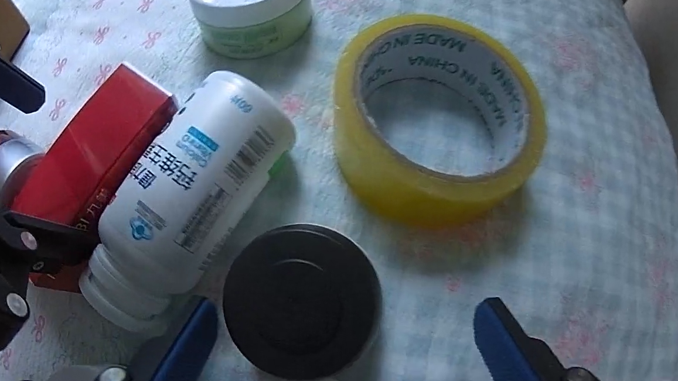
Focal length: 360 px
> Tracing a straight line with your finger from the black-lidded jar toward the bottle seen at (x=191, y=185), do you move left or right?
Left
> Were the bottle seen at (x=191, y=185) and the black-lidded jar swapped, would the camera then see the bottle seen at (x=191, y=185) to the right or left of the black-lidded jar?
Right
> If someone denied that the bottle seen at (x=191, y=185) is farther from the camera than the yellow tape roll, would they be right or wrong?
Right
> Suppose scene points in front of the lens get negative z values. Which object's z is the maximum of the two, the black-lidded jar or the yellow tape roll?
The black-lidded jar
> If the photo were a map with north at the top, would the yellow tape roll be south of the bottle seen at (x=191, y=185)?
No
